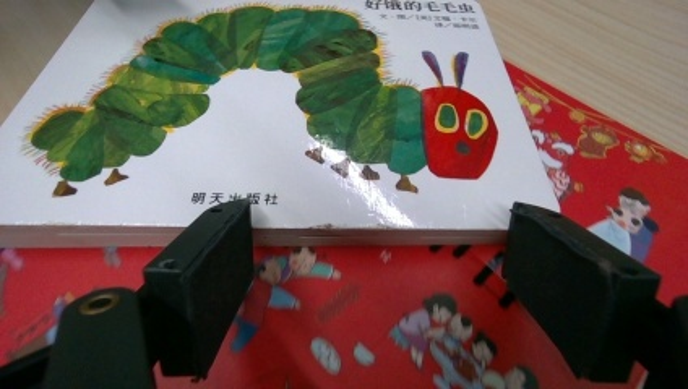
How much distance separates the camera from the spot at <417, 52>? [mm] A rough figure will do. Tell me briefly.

138 millimeters from the camera.

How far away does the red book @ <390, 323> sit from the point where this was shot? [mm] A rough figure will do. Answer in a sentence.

The red book @ <390, 323> sits about 98 millimeters away.

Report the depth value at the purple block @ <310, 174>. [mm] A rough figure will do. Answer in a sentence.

This image doesn't seem to have a purple block in it.

